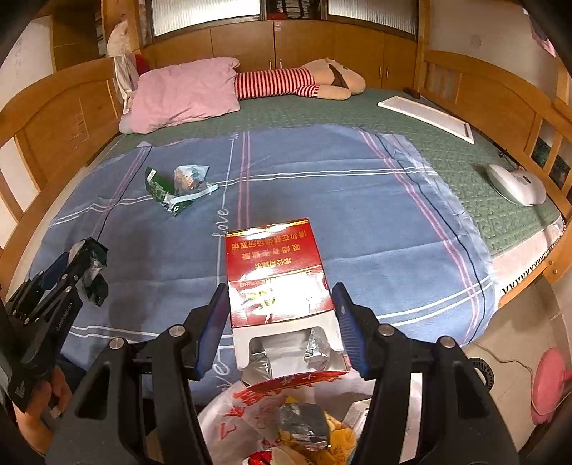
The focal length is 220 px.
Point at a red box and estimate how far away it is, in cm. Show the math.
Pixel: (279, 291)
Edge pixels: (230, 314), (330, 296)
Apparent span = √((330 - 230)² + (314 - 296)²) = 102 px
True span ≈ 5.3 cm
Distance = focal length · true span / apparent span = 220 · 5.3 / 102 = 11.4 cm
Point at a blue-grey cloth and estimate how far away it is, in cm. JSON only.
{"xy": [394, 234], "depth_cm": 32.1}
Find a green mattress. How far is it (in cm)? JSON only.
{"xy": [449, 151], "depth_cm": 55.4}
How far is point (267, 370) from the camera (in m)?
0.091
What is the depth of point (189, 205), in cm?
38.5
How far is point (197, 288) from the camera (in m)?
0.271
